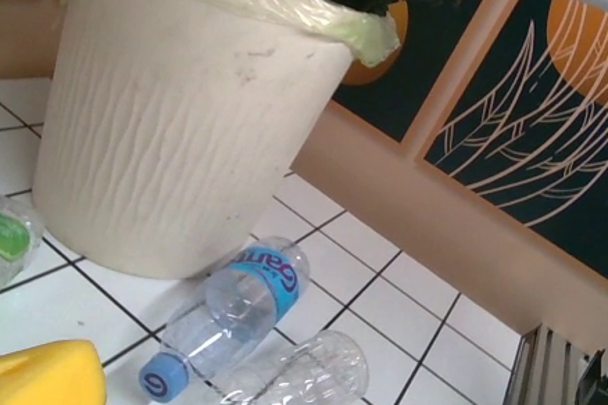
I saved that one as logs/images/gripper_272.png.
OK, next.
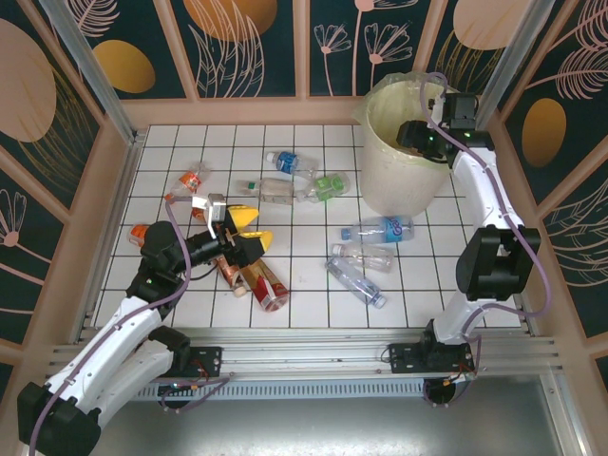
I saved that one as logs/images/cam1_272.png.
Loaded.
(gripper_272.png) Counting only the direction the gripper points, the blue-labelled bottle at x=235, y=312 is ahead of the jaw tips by 28.1 centimetres.
